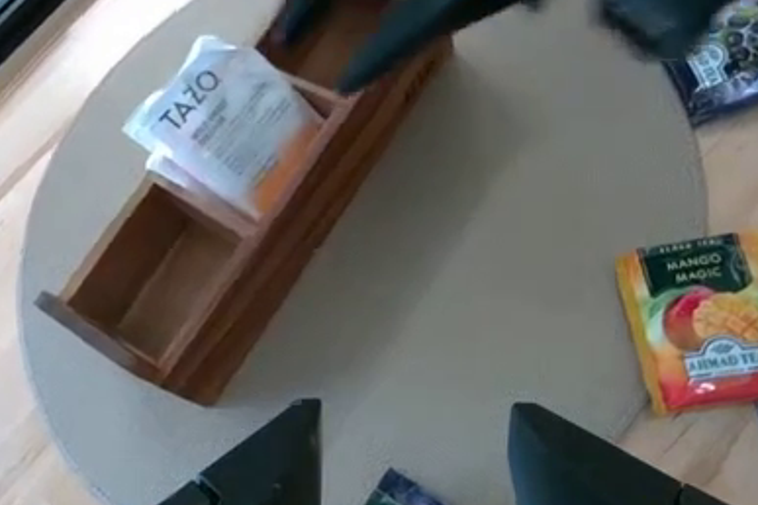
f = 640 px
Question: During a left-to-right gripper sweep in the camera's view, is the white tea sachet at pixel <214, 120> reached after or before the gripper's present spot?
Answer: before

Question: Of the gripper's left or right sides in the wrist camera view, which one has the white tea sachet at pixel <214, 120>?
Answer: left

